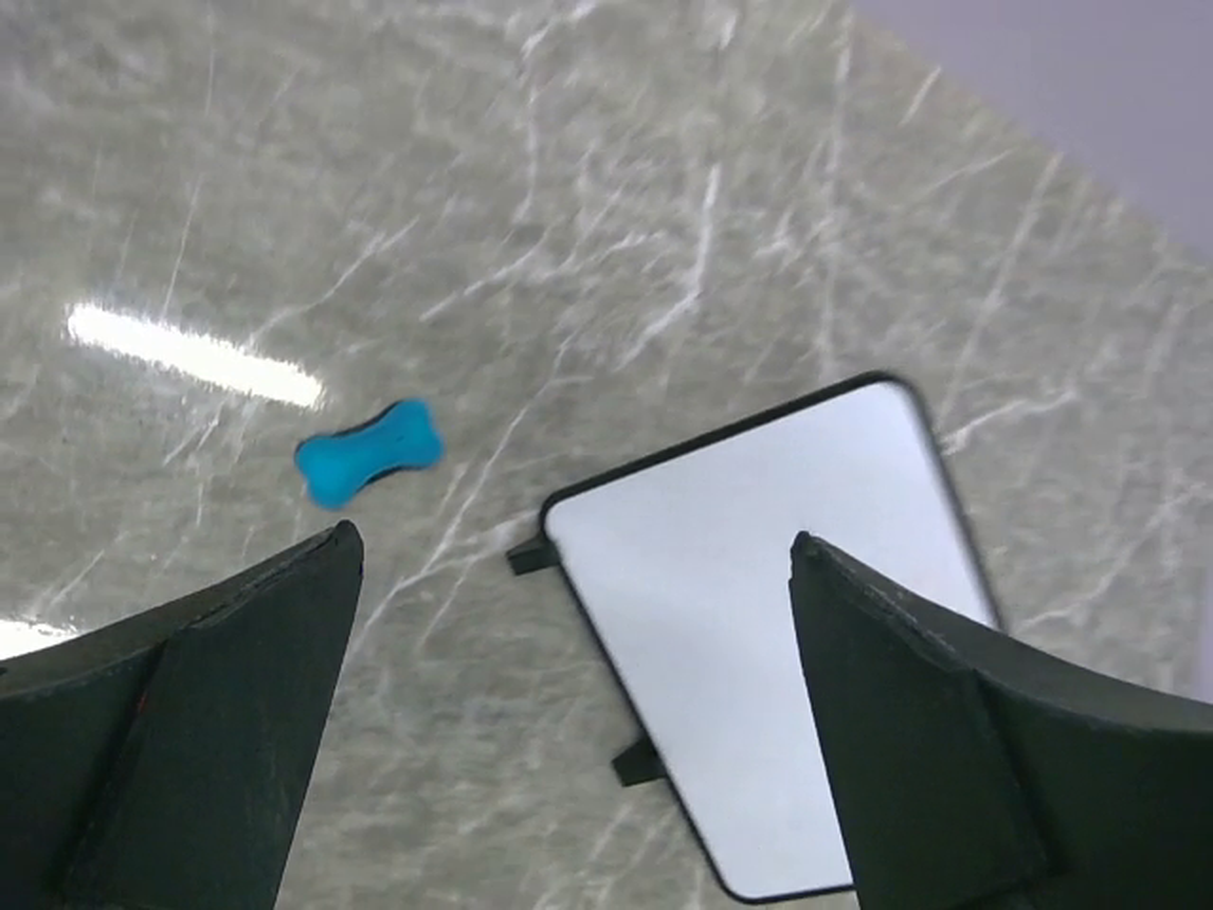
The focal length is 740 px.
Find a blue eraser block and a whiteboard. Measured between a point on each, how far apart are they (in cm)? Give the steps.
Blue eraser block: at (398, 440), depth ≈ 39.1 cm
Whiteboard: at (671, 545), depth ≈ 40.4 cm
Gap across the image ≈ 15.5 cm
Depth gap = 40.4 − 39.1 = 1.3 cm
Total distance = √(gap across the image² + depth gap²) = √(15.5² + 1.3²) = 15.6 cm
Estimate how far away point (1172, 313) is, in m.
0.70
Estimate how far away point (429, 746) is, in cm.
41.6
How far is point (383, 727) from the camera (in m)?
0.41
